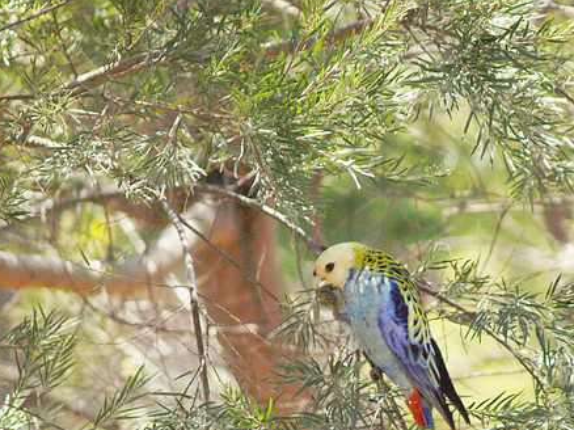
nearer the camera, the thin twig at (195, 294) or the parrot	the thin twig
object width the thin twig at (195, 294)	0.7 cm
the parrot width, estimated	7.4 cm
